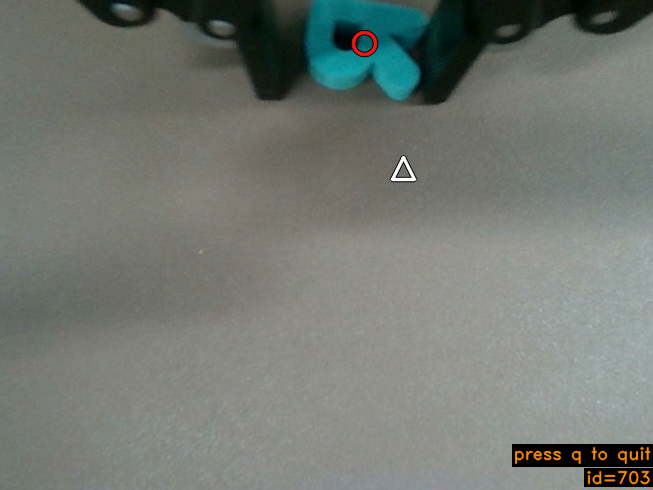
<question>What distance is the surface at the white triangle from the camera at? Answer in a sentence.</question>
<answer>That's 14.8 cm.</answer>
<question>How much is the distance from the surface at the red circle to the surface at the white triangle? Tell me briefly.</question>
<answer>About 3.6 cm, straight-line.</answer>
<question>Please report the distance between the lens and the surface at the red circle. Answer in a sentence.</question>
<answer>Its depth is about 14.4 cm.</answer>
